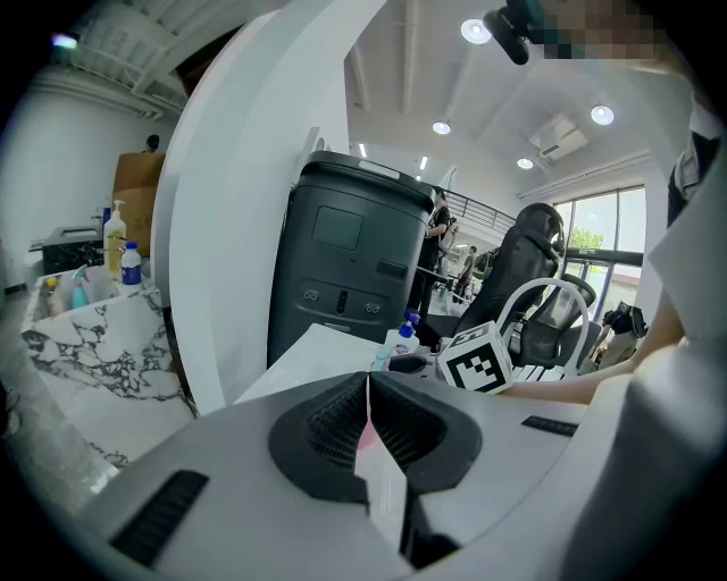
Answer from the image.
From the viewpoint of this photo, the spot at (359,285) is sixty centimetres away.
The distance from the camera to the spot at (417,339) comes out to thirty-nine centimetres.
The depth offset of the spot at (498,166) relative to the spot at (312,373) is four hundred two centimetres.
